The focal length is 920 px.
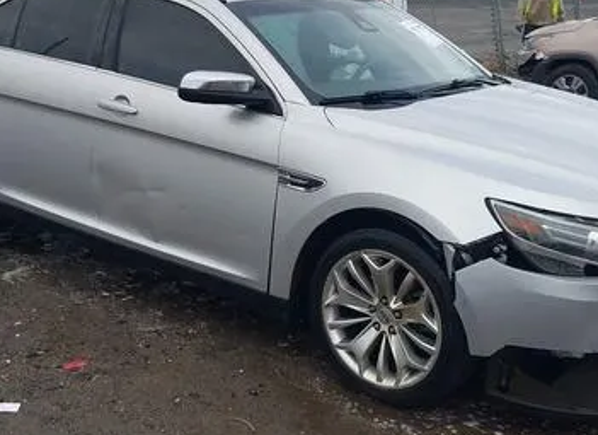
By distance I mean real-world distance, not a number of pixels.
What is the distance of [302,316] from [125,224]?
1.05 metres

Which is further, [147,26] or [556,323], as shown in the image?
[147,26]

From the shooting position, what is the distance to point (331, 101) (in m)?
4.00

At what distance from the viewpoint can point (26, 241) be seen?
18.8 feet

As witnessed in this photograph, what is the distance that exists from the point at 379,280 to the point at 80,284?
2.06 metres

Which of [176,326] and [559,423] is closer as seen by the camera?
[559,423]

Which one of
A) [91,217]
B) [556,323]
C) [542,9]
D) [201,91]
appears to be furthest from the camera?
[542,9]

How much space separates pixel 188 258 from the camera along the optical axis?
14.0ft

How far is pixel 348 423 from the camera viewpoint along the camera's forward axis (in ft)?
12.0

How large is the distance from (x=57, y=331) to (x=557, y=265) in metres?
2.43

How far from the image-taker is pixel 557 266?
3.28 m

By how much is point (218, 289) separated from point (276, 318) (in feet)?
1.11

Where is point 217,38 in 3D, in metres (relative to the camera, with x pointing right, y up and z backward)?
(-0.38, 0.83, -4.27)

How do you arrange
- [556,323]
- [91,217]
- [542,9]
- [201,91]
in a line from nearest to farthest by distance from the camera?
1. [556,323]
2. [201,91]
3. [91,217]
4. [542,9]

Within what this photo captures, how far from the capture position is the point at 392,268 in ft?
11.9

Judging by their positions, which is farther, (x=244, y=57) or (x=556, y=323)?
(x=244, y=57)

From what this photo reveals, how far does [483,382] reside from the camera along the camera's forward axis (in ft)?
11.5

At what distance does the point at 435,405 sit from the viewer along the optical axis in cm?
369

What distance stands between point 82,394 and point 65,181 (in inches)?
50.8

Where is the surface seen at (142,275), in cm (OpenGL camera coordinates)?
(-87, -32, -518)

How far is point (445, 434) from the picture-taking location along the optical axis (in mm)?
3582

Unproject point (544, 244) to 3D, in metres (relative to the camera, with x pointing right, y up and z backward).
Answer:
(0.88, -0.10, -3.29)

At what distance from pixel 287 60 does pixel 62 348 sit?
1675mm
